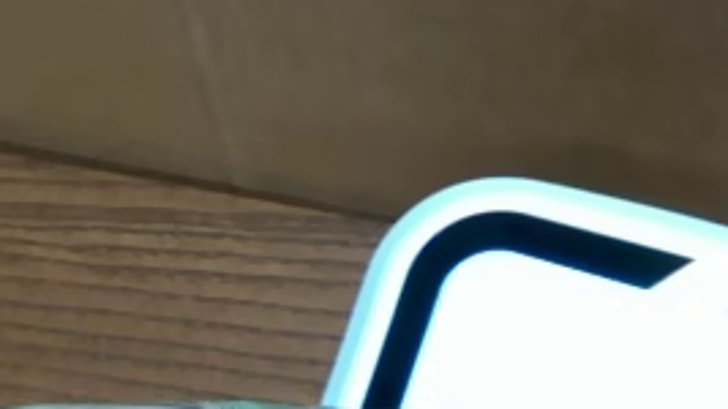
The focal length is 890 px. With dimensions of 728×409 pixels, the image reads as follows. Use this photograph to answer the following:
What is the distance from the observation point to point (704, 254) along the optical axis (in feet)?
0.476

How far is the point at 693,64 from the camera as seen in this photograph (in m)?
0.193

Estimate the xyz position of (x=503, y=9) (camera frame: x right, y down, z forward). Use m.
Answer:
(0.028, -0.040, 0.193)

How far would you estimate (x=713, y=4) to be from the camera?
0.180 m

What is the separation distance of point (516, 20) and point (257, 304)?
0.105 metres

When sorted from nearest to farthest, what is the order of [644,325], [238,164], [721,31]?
[644,325] → [721,31] → [238,164]

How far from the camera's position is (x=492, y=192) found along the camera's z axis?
0.153 metres

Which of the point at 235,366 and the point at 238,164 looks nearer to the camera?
the point at 235,366

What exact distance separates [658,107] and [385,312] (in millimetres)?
90

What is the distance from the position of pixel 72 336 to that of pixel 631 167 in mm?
156

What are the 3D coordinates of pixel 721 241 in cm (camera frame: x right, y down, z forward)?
(5.5, 0.6, 14.6)

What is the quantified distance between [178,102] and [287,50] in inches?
1.72

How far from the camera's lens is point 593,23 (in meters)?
0.190

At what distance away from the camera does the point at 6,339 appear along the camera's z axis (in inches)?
9.72

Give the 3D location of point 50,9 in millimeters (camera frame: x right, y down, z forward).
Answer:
(-83, -52, 230)

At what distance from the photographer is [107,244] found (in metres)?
0.262

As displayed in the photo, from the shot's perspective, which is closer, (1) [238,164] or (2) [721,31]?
(2) [721,31]

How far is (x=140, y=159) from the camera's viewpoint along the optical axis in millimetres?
276

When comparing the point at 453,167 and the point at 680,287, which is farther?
the point at 453,167

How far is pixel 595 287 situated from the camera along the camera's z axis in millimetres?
147

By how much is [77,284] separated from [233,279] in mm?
48

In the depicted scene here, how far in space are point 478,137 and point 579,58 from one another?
0.119ft

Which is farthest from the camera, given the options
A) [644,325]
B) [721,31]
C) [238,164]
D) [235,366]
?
[238,164]
